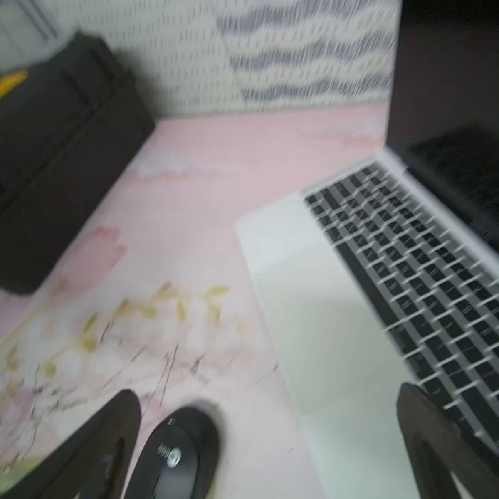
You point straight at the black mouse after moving 6.9 centimeters to the left and 14.7 centimeters down.
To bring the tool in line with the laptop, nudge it right.
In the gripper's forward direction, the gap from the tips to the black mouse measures 5.7 centimeters.
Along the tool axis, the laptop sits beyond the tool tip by 15.3 centimeters.
